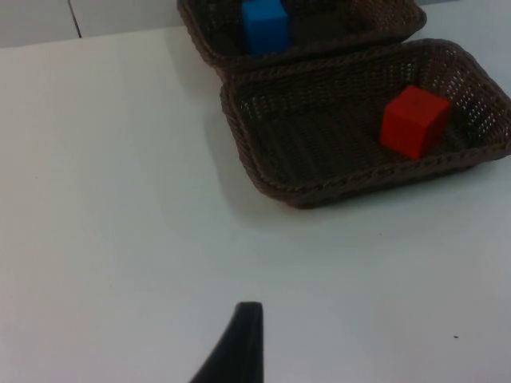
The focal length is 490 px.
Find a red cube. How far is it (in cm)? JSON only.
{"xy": [414, 120], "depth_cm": 50.1}
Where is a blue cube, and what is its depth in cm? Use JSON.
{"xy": [263, 24], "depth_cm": 62.1}
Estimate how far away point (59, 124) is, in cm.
60.2
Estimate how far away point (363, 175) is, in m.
0.455
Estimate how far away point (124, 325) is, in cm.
42.8
